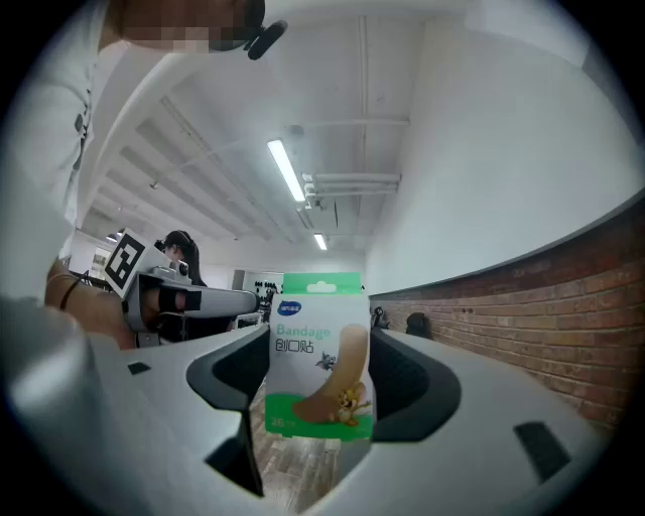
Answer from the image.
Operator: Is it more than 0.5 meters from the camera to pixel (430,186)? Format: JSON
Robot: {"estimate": true}
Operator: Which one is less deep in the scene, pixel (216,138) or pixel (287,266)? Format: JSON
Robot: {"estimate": "pixel (216,138)"}
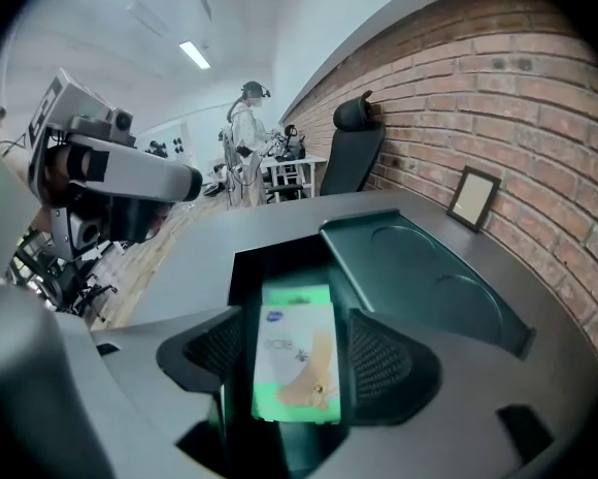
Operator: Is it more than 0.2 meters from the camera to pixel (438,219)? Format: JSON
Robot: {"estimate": true}
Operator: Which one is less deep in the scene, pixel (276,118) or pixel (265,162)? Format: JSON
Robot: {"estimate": "pixel (265,162)"}
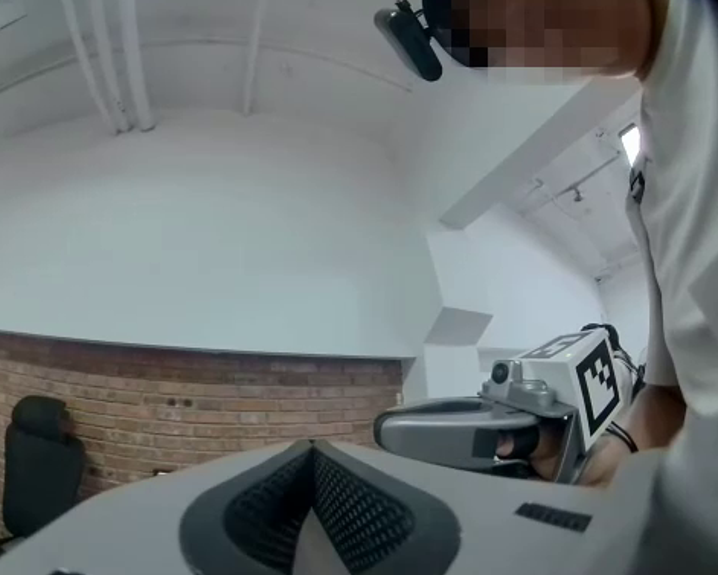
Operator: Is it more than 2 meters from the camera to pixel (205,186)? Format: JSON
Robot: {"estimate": false}
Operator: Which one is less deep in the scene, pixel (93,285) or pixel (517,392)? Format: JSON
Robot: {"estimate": "pixel (517,392)"}
